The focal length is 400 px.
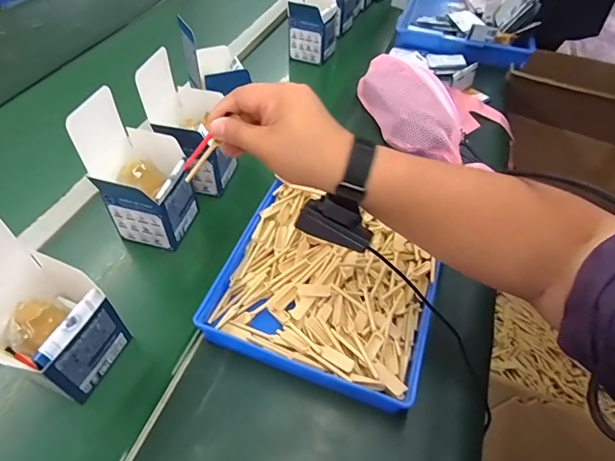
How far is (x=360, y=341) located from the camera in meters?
0.415

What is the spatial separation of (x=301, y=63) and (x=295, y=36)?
0.183 ft

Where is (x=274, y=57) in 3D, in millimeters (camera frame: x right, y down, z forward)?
(-73, -382, 876)

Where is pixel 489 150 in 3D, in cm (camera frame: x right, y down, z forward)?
(33.1, -14.7, 73.6)

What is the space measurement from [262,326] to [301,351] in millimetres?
57

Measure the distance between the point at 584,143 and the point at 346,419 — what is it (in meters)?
0.895

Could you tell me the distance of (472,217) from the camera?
1.154 feet

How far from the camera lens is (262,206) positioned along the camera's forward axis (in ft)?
1.735

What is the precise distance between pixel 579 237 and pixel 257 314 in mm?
317

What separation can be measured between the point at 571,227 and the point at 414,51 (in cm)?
66.9

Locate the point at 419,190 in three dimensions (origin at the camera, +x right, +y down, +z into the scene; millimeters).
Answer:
(100, -36, 362)

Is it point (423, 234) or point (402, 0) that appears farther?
point (402, 0)

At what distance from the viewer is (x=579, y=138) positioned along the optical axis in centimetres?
93.0

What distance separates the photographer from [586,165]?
1.001 metres

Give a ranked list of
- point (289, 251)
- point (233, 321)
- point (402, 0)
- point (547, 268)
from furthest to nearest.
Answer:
point (402, 0)
point (289, 251)
point (233, 321)
point (547, 268)

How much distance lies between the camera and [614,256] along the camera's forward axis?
0.291m

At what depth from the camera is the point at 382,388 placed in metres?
0.385

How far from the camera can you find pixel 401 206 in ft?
1.224

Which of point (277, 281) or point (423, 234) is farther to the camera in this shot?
point (277, 281)

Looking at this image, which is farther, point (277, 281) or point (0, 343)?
point (277, 281)

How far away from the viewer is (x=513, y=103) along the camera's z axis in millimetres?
881

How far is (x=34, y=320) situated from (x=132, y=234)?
0.571 feet

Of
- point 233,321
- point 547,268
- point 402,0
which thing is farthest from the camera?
point 402,0
